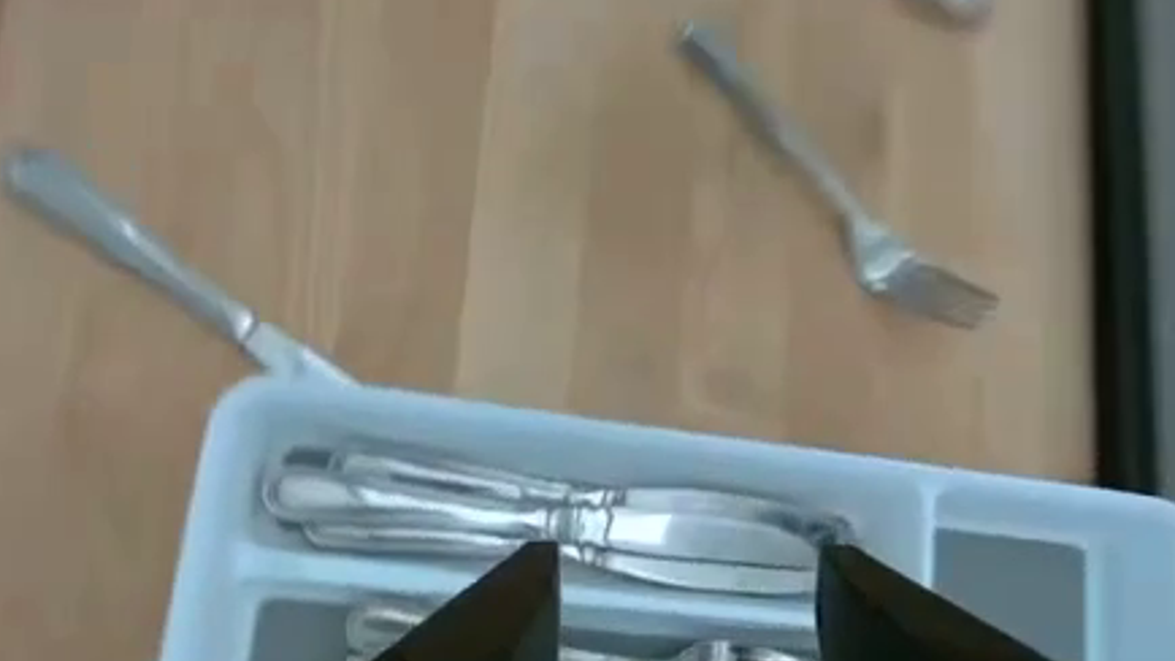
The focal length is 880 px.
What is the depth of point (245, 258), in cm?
34.2
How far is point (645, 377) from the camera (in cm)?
37.0
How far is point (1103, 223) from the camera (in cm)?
42.8
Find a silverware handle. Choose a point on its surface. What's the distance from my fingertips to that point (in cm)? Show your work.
Where the fingertips would meet: at (693, 574), depth ~ 10.9 cm
Silverware handle: at (705, 50), depth ~ 39.9 cm
Forward = object depth - fingertip depth = 39.9 - 10.9 = 29.0 cm
Right of the fingertips ~ 3.4 cm
Down from the fingertips ~ -19.0 cm
Distance = sqrt(forward**2 + right**2 + down**2) = sqrt(29.0**2 + 3.4**2 + (-19.0)**2) = 34.8 cm
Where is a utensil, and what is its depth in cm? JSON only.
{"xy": [935, 293], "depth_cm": 40.5}
